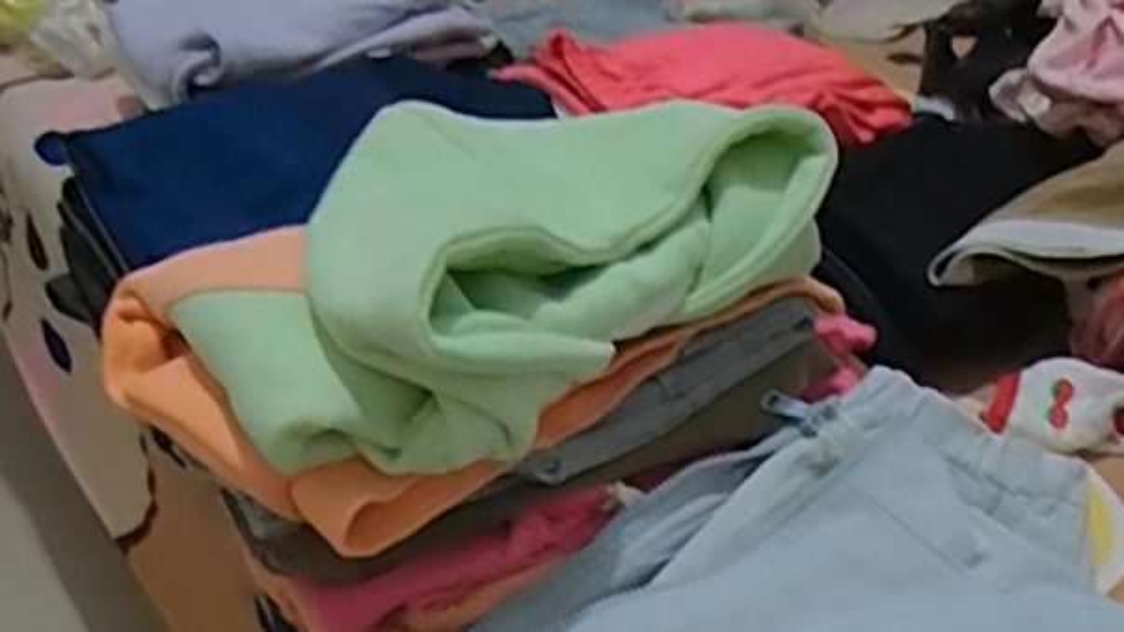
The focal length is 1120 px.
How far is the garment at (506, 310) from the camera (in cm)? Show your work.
Endpoints: (266, 461), (813, 113)
Physical size ≈ 30.6 cm
Apparent size = √((813 - 266)² + (461 - 113)²) = 648 px
Distance = focal length · physical size / apparent size = 1120 · 30.6 / 648 = 52.9 cm
